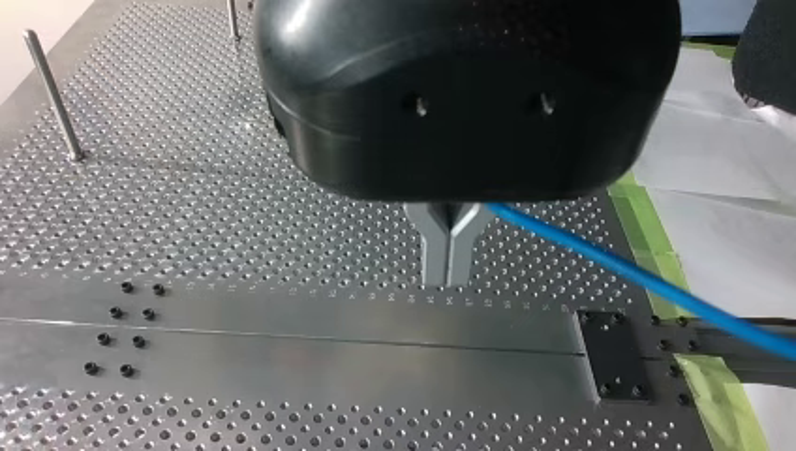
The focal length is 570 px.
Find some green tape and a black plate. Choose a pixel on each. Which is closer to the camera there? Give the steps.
Green tape: at (646, 233), depth ≈ 68.0 cm
Black plate: at (612, 350), depth ≈ 55.4 cm
Compare the depths: 55.4 < 68.0
Answer: black plate
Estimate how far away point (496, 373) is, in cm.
52.8
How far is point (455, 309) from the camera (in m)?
0.577
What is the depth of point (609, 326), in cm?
57.3
